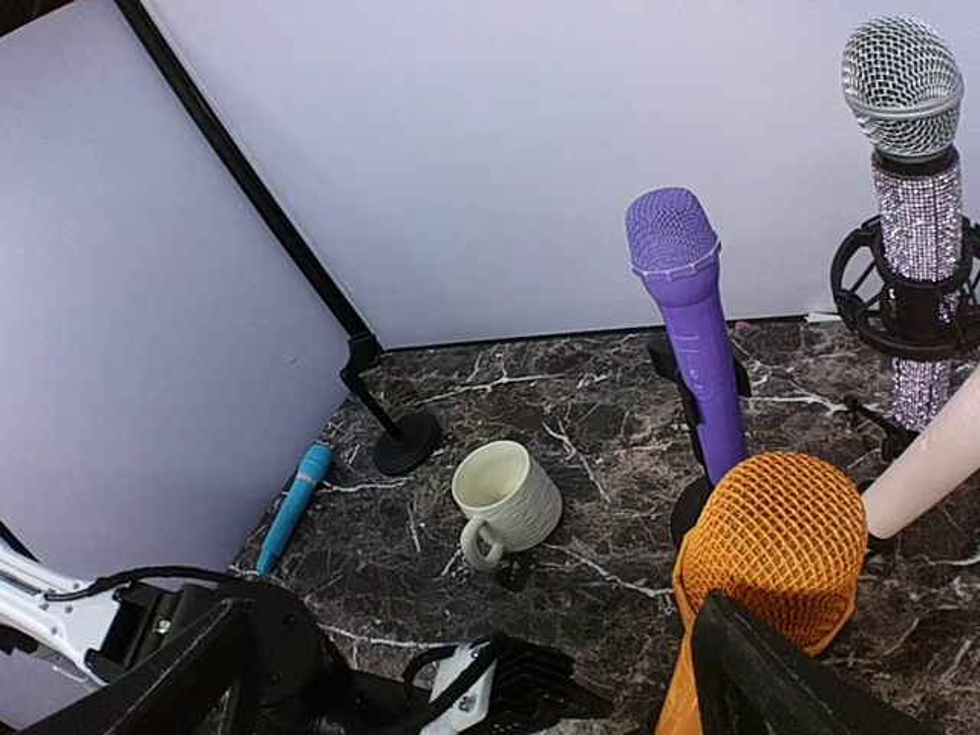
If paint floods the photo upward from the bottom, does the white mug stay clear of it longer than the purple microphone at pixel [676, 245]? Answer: No
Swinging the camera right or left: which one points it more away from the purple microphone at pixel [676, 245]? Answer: Left
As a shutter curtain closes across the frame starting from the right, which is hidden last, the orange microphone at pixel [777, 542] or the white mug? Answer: The white mug
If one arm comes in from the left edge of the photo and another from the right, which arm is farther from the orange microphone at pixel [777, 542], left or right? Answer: Left
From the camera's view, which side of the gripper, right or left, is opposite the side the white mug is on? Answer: Left
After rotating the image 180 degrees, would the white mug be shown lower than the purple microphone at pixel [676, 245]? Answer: No
